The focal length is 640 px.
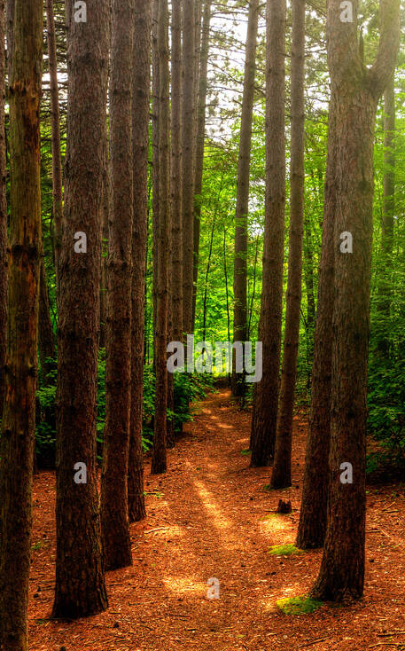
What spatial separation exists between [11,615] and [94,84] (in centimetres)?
490

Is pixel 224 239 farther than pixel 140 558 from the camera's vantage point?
Yes

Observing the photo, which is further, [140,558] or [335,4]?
[140,558]

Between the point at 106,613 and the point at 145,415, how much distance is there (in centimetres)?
834

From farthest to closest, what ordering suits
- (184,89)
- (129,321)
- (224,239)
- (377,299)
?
1. (224,239)
2. (184,89)
3. (377,299)
4. (129,321)

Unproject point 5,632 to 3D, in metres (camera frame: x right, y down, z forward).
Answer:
(-1.33, 2.07, 4.13)

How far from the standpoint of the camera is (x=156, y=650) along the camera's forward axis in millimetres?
5690

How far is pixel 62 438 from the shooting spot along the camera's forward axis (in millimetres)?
6412

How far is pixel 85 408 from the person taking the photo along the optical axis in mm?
6455

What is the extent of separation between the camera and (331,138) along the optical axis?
6781 millimetres

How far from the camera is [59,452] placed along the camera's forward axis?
254 inches

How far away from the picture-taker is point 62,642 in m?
5.84

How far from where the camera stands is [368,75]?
6465 mm

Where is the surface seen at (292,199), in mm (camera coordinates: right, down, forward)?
(1559, -2149, 11448)

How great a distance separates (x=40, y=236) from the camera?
436cm

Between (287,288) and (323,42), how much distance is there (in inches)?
379

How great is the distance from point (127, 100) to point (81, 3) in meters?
1.89

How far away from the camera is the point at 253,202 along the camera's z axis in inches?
1018

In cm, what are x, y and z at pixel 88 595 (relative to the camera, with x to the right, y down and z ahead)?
(-119, 280, 639)

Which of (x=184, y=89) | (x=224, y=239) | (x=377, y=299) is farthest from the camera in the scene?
(x=224, y=239)

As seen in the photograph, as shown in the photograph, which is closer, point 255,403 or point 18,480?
point 18,480

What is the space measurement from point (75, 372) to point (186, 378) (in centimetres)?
1156

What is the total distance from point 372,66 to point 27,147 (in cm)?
370
